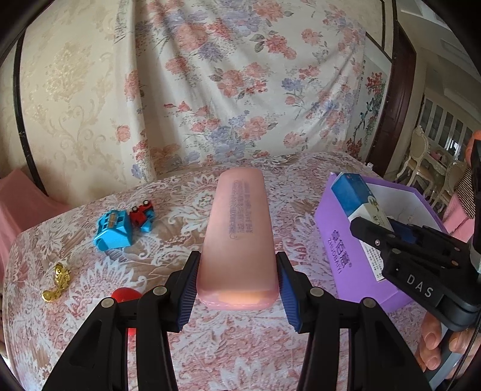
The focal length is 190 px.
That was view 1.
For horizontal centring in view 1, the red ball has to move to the right.
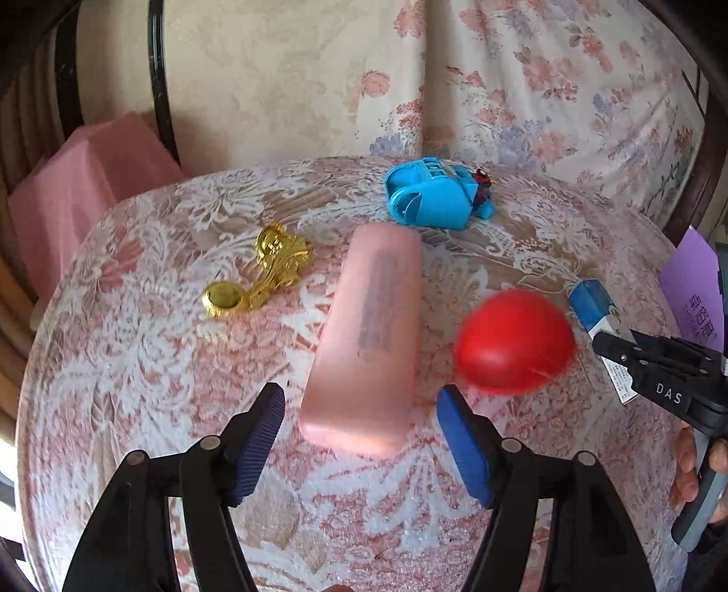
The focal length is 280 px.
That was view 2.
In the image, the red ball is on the right.
